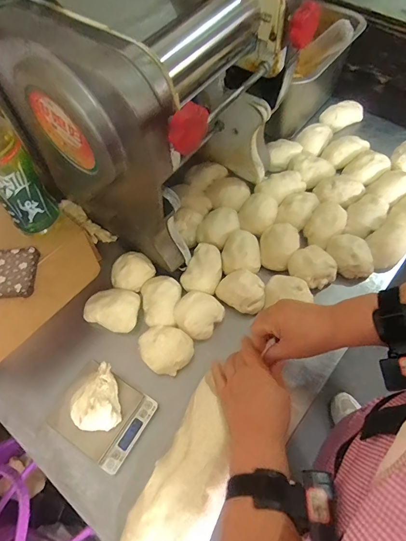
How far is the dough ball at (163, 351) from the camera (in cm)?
52.7
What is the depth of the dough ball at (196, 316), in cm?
54.8
